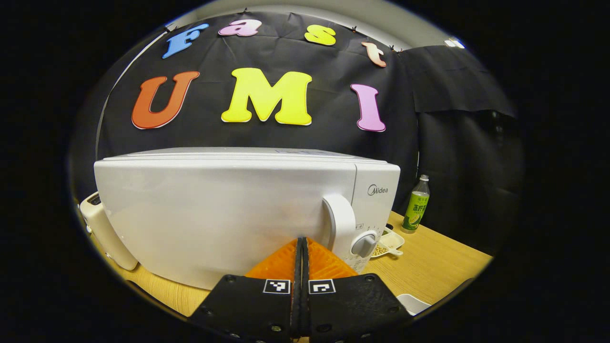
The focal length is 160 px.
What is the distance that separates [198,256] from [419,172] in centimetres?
101.0

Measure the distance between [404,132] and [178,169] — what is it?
0.907 metres

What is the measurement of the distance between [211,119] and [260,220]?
19.70 inches

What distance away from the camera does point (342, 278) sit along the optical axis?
63mm

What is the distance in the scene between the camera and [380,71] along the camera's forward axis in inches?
22.53

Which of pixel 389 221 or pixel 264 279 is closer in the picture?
pixel 264 279

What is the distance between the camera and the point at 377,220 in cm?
14.8

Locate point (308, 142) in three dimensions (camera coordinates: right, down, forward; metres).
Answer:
(0.020, -0.140, 0.566)

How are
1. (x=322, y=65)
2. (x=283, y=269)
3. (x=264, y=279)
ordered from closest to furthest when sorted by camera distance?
1. (x=264, y=279)
2. (x=283, y=269)
3. (x=322, y=65)

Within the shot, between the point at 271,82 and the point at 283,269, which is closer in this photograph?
the point at 283,269

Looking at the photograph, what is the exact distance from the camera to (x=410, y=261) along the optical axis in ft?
0.755

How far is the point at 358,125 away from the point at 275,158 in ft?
1.972

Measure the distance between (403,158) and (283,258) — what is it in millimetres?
833

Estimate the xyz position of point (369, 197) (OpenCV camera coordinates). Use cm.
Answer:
(6.5, 2.6, 13.8)

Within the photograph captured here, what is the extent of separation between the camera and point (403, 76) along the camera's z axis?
602 millimetres

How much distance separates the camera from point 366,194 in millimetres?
136

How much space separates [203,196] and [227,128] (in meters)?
0.456

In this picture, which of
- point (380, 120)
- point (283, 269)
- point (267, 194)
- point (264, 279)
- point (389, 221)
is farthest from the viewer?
point (380, 120)

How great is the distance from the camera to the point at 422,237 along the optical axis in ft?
1.035

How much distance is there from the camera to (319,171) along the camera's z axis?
118mm

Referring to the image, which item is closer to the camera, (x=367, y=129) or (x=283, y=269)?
(x=283, y=269)

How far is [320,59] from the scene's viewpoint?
0.509 m

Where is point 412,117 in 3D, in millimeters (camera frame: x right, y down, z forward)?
(642, -379, 662)
